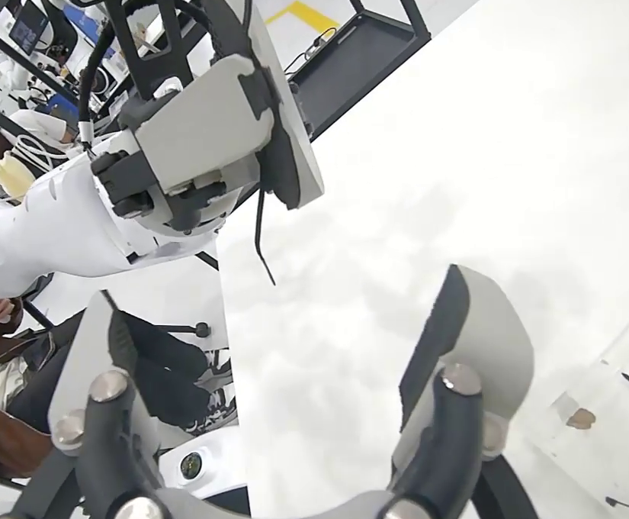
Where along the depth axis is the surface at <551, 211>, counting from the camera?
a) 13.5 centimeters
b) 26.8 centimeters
b) 26.8 centimeters
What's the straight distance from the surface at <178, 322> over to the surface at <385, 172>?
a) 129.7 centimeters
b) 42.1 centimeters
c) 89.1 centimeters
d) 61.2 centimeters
a) 129.7 centimeters
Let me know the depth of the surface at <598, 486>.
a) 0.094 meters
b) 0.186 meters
b) 0.186 meters
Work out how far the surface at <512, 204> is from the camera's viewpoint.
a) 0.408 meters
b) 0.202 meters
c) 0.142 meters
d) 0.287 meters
d) 0.287 meters
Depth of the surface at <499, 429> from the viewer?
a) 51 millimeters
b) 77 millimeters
b) 77 millimeters
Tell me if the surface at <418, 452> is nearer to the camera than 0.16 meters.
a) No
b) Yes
b) Yes
